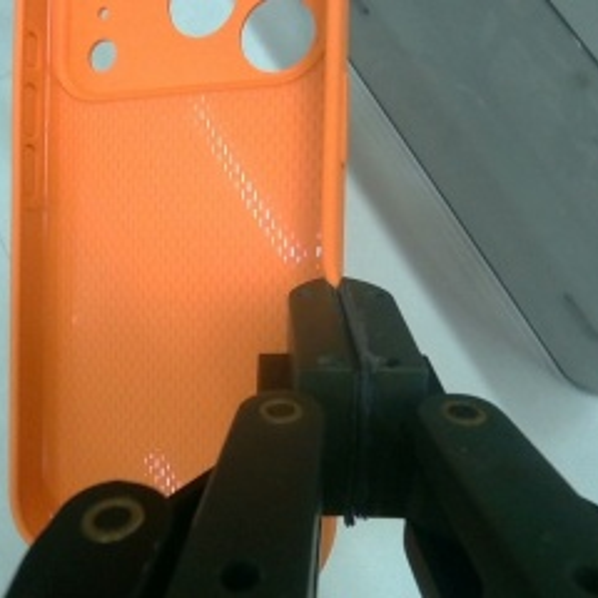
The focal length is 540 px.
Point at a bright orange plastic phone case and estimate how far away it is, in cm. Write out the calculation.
Position in the image: (178, 145)
Opposite edges: (14, 268), (341, 271)
Span in pixels = sqrt((341 - 14)^2 + (271 - 268)^2) = 327 px
Physical span: about 6.4 cm
Depth = focal length * physical span / span in pixels = 540 * 6.4 / 327 = 10.6 cm
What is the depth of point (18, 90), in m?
0.104
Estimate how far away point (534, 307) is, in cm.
20.2
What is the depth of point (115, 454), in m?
0.112
